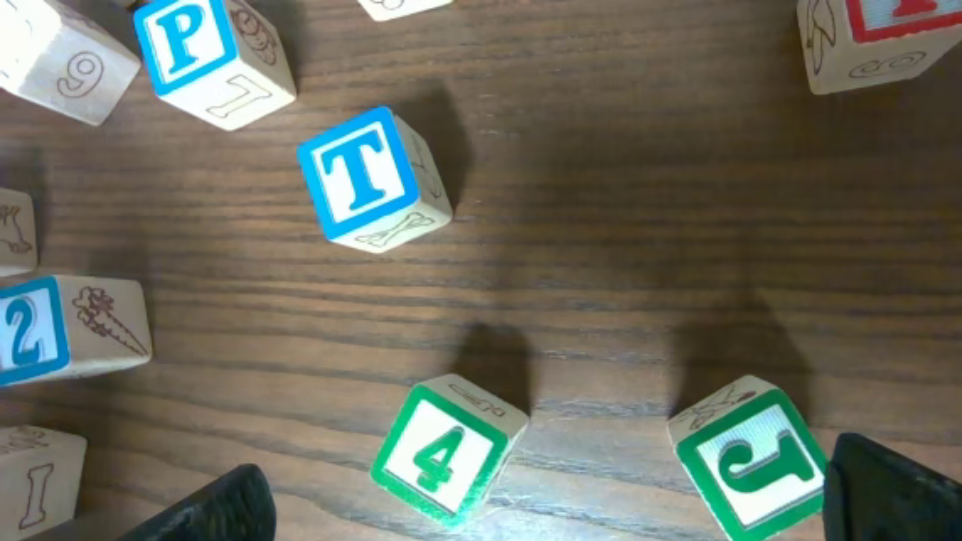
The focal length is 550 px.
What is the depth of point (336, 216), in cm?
15.2
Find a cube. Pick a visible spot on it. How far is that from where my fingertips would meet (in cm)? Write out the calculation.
Where the fingertips would meet: pixel (532, 501), depth ≈ 9.5 cm
Cube: pixel (747, 449), depth ≈ 13.2 cm
Forward = object depth - fingertip depth = 13.2 - 9.5 = 3.7 cm
Right of the fingertips ≈ 5.2 cm
Down from the fingertips ≈ 0.1 cm
Total distance = sqrt(forward^2 + right^2 + down^2) = sqrt(3.7^2 + 5.2^2 + 0.1^2) = 6.4 cm
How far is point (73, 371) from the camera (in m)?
0.17
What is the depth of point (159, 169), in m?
0.20
